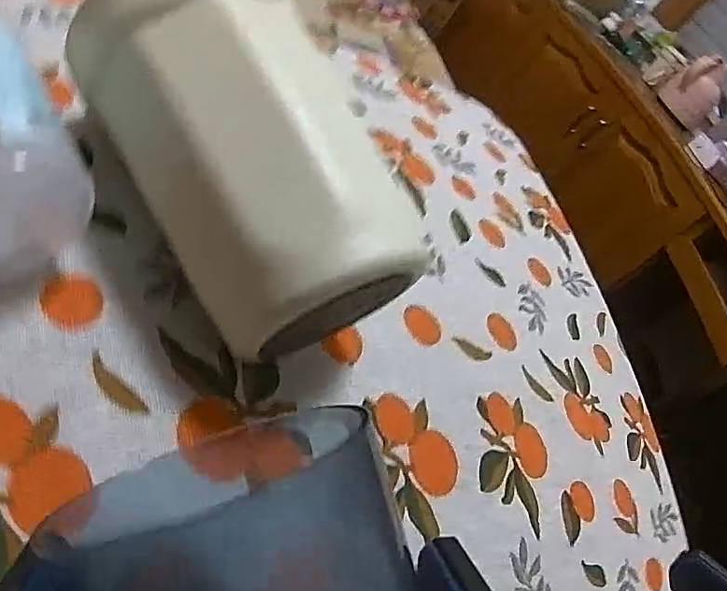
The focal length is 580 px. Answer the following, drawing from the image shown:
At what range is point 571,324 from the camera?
0.343 m

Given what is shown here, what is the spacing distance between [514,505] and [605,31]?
1.827 meters

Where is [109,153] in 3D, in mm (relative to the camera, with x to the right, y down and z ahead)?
(-99, -60, 212)

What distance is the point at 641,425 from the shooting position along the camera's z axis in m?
0.338

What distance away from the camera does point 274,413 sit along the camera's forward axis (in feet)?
0.616

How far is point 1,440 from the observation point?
0.131 metres

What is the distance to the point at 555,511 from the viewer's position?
24.5 cm

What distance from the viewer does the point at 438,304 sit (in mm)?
273

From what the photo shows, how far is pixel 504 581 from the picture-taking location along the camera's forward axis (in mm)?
205

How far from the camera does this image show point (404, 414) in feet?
0.726

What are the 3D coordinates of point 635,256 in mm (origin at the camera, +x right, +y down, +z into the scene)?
(692, -120, 1339)

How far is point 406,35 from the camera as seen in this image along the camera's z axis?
1.185 m

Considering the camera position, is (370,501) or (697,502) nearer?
(370,501)

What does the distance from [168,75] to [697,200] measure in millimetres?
1361

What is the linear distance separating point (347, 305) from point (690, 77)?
1624 millimetres

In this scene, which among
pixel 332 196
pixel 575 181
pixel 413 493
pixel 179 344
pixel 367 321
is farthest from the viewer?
pixel 575 181

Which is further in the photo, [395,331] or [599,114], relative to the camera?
[599,114]

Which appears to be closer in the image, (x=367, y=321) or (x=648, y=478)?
(x=367, y=321)

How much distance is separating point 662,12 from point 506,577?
209.5cm

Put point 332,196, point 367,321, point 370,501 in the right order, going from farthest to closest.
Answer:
point 367,321 → point 332,196 → point 370,501

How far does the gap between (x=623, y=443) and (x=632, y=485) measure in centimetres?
2.6

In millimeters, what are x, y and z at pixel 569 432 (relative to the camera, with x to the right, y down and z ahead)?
(110, 67, 282)

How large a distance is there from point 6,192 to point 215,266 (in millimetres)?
63
